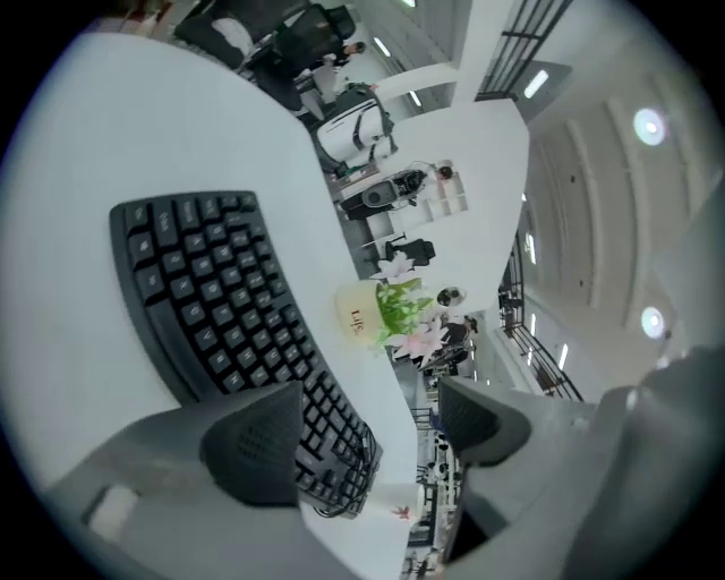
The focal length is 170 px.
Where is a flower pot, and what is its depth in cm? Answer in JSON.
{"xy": [356, 300], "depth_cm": 29.0}
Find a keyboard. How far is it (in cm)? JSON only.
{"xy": [220, 325], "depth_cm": 11.0}
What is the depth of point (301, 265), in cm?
24.4
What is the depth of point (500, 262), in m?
2.471
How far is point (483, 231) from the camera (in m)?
2.371
